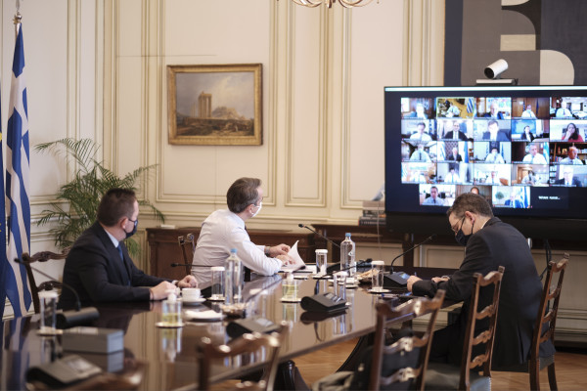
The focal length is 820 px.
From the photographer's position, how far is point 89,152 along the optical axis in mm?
7684

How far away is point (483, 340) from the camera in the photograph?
3992 mm

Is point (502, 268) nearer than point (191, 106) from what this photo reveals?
Yes

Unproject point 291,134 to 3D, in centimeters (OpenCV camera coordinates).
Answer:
(-2, -55, 744)

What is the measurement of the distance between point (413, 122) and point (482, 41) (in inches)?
37.2

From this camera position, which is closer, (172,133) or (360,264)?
(360,264)

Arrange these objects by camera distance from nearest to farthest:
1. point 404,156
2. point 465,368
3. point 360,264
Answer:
point 465,368, point 360,264, point 404,156

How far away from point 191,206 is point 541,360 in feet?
13.1

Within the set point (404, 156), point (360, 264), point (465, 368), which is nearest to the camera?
point (465, 368)

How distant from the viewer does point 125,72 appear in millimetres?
7898

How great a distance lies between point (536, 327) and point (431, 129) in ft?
8.03

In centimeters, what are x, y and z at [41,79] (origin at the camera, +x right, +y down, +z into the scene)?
(-217, -100, 709)

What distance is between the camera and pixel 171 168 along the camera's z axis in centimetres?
786

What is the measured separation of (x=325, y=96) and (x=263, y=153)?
78 cm

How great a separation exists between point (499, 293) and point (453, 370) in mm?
495

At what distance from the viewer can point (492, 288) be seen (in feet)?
14.2

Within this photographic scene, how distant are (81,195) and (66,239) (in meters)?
0.44

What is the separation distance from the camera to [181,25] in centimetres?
770

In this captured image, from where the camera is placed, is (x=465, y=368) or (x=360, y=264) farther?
(x=360, y=264)

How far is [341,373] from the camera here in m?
3.74

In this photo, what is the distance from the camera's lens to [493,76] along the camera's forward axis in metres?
6.52

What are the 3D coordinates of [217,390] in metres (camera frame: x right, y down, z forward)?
(-0.51, 1.30, 5.50)

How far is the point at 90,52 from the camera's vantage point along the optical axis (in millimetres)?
7750
